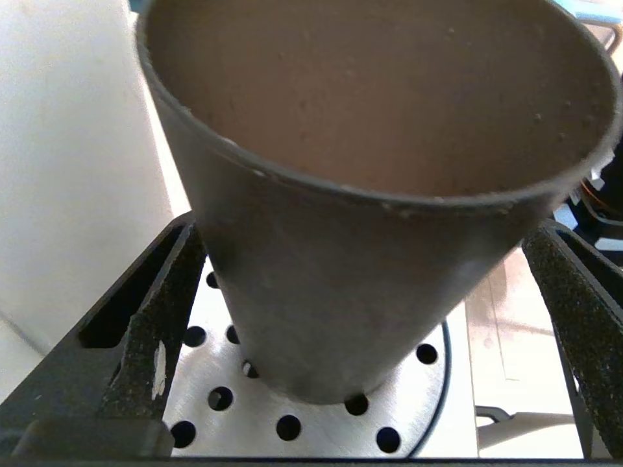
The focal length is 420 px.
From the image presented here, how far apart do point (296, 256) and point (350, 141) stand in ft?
0.207

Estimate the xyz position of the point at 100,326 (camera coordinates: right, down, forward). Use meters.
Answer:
(-0.042, 0.018, 0.085)

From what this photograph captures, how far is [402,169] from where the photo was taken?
0.116 m

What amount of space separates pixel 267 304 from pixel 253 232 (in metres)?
0.024

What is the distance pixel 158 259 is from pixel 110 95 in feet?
0.154

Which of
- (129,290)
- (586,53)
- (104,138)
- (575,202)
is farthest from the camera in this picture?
(575,202)

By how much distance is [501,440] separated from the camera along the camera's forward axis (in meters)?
0.673

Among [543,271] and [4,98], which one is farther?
[543,271]

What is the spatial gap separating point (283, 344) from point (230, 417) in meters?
0.058

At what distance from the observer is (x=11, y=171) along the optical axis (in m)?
0.083

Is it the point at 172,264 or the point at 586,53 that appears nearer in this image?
the point at 586,53

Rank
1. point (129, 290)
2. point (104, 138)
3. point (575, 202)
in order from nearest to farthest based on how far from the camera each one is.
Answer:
1. point (129, 290)
2. point (104, 138)
3. point (575, 202)

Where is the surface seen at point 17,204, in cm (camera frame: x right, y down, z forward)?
(-5.8, -0.6, 8.5)

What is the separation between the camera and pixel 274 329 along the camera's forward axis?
0.298 feet

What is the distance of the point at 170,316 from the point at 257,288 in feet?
0.099

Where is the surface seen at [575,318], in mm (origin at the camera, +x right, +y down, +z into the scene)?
(60, 19, 93)

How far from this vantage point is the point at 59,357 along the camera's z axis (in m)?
0.076

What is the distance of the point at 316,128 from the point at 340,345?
58 mm

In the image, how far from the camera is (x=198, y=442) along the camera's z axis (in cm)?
13.2

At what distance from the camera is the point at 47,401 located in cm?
6.9

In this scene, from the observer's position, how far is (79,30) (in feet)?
0.326

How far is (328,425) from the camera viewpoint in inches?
5.47
